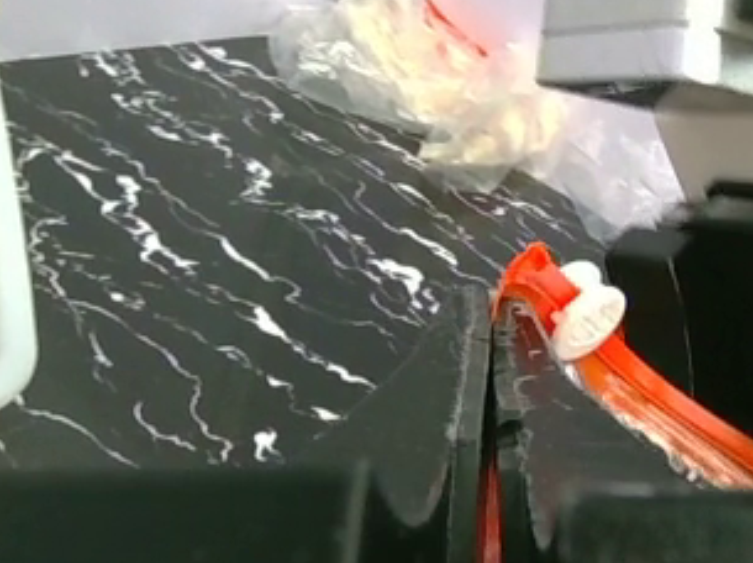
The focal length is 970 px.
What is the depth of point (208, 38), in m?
0.922
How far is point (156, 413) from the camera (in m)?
0.475
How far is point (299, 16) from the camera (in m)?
0.948
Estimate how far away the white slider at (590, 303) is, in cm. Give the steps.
Real span ~ 1.6 cm
Edge pixels: (582, 355), (597, 267)
Apparent span = sqrt((597 - 582)**2 + (355 - 267)**2) = 89 px
Distance from the camera = focal length * real span / apparent span = 970 * 1.6 / 89 = 17.4 cm
